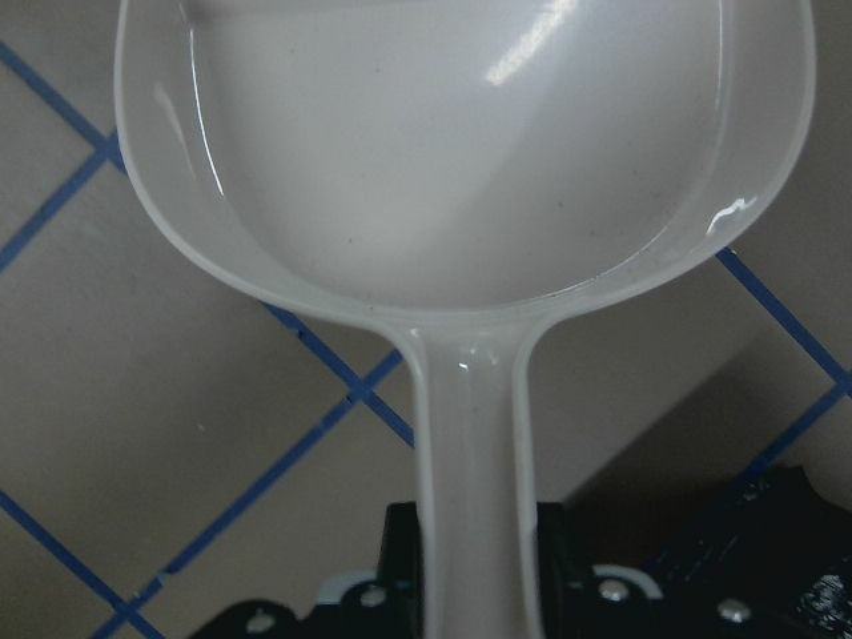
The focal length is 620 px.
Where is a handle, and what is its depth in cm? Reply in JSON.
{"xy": [474, 446], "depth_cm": 15.3}
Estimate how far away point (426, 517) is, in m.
0.143
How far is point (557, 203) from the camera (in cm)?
22.4
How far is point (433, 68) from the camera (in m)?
0.228
